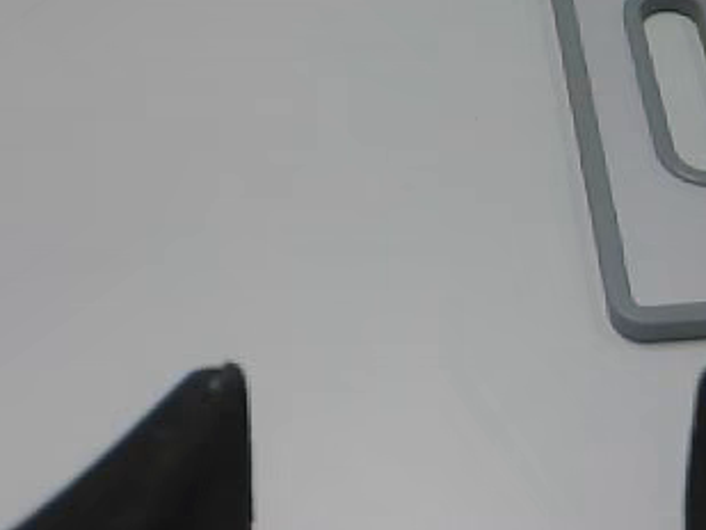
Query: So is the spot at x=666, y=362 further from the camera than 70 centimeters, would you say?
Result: no
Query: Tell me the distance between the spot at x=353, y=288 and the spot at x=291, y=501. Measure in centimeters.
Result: 7.9 centimeters
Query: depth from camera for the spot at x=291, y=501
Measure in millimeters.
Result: 364 millimeters
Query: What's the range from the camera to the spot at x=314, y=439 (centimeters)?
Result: 37.5 centimeters
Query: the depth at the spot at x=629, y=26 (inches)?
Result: 17.9 inches
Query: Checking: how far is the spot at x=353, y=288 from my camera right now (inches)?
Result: 16.0 inches
